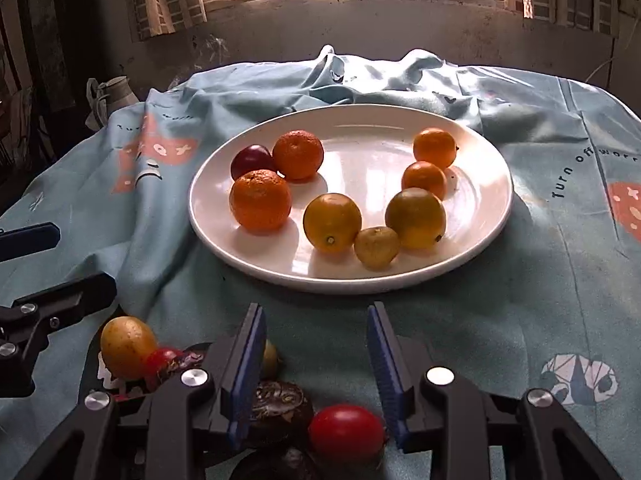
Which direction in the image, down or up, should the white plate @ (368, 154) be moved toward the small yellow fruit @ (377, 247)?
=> down
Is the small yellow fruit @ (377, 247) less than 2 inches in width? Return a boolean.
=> true
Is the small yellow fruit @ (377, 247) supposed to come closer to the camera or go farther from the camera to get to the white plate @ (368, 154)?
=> farther
